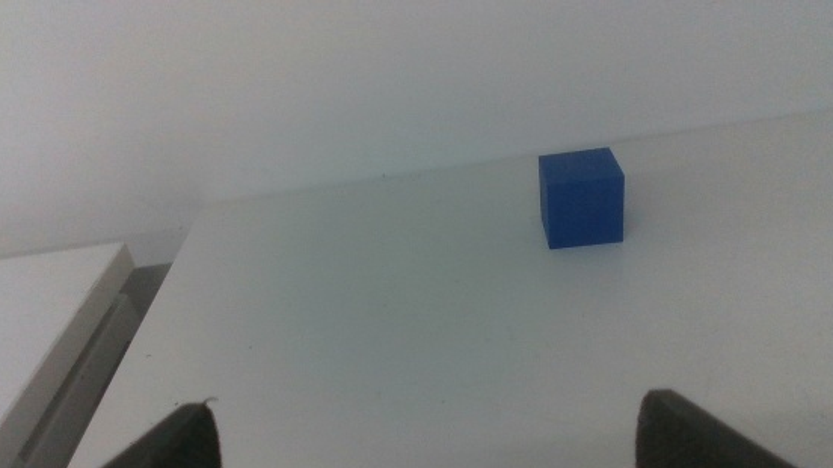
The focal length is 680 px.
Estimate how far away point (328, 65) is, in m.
0.574
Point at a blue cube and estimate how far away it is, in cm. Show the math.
Location: (581, 175)
Edges: (578, 152), (587, 243)
Apparent span = sqrt((587 - 578)**2 + (243 - 152)**2) = 91 px
Actual span ~ 6.3 cm
Depth = focal length * actual span / apparent span = 680 * 6.3 / 91 = 47.1 cm
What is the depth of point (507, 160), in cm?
61.7
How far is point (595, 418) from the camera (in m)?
0.340
